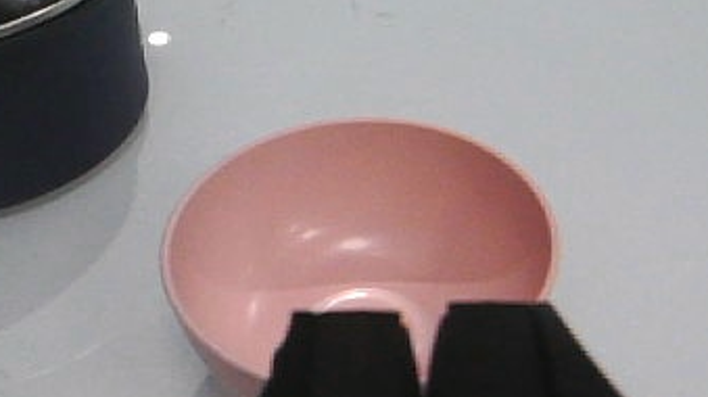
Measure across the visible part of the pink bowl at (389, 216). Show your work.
Real size ≈ 13.3 cm
Edges: (166, 281), (552, 221)
Apparent size = √((552 − 166)² + (281 − 221)²) = 391 px
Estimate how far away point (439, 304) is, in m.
0.392
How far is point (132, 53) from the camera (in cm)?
47.9
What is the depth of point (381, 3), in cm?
60.4
